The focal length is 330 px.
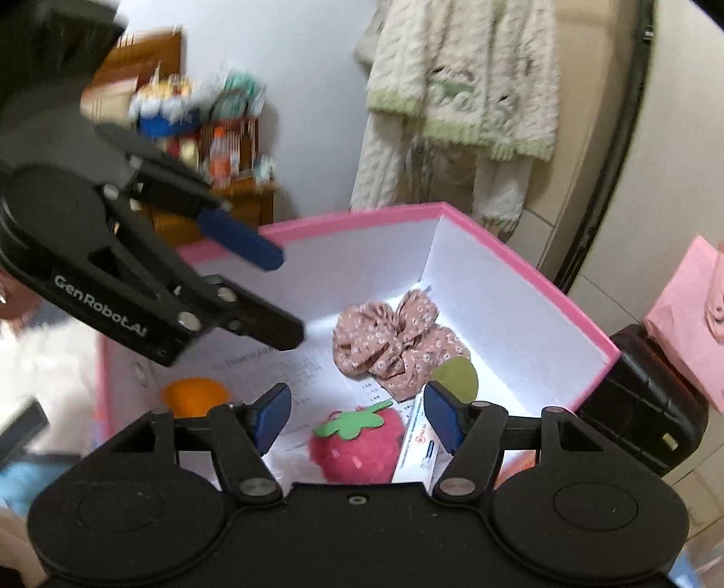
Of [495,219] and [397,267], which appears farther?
[495,219]

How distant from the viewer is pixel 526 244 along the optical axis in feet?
3.472

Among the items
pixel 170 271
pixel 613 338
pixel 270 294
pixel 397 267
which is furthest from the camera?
pixel 613 338

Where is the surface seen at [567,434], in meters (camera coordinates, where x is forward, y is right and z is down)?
(0.073, 0.057, 0.032)

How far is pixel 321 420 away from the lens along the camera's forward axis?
0.806ft

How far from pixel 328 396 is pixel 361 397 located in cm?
2.7

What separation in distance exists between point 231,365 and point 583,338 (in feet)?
0.917

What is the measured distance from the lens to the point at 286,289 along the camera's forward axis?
0.887 feet

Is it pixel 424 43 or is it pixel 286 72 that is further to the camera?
pixel 286 72

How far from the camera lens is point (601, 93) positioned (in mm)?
613

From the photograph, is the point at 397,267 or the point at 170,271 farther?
the point at 397,267

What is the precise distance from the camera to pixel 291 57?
976mm

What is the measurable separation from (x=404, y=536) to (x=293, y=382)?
232mm

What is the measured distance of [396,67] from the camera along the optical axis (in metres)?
0.597

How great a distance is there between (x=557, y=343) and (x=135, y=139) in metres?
0.313

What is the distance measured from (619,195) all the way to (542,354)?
0.728m

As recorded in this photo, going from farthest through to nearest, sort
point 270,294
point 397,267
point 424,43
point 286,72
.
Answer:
point 286,72 → point 424,43 → point 397,267 → point 270,294

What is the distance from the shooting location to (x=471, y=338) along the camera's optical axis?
312 mm

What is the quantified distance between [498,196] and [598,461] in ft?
3.621

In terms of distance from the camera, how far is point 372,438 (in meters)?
0.200

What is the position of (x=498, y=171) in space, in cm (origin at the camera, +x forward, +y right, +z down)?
(93.1, 45.0, -45.2)

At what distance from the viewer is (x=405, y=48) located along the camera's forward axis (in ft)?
1.854

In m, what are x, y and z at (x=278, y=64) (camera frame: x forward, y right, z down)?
(0.978, -0.293, -0.928)
